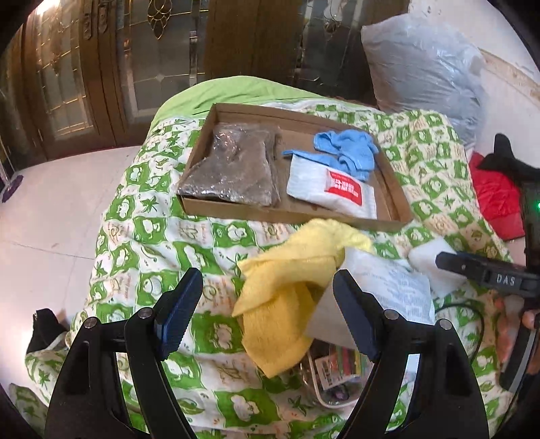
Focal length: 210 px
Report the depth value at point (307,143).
~0.336 m
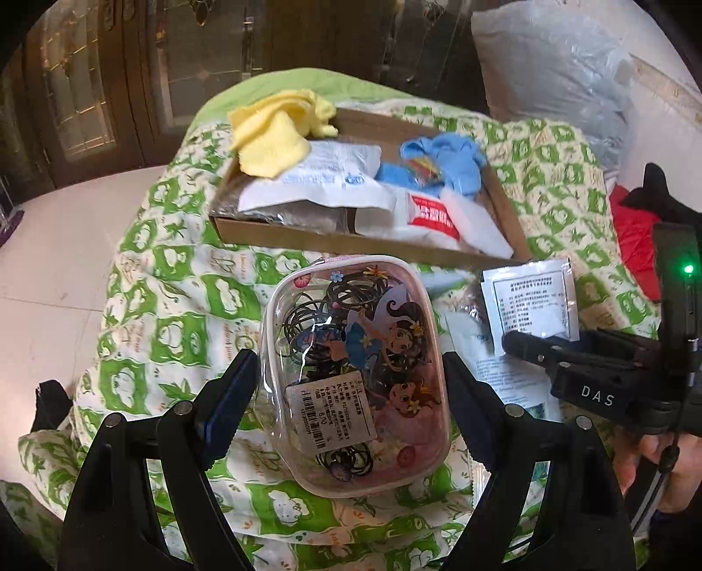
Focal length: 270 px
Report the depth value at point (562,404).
~0.180 m
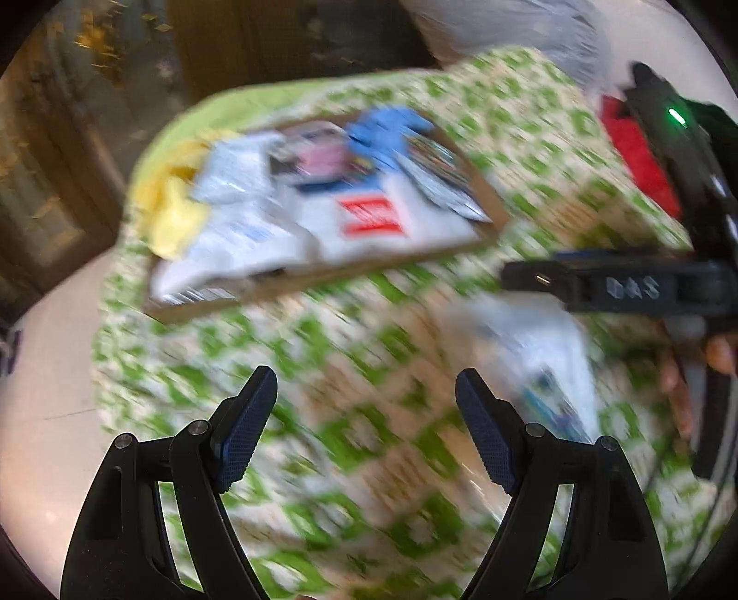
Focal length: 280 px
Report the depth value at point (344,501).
~0.144 m
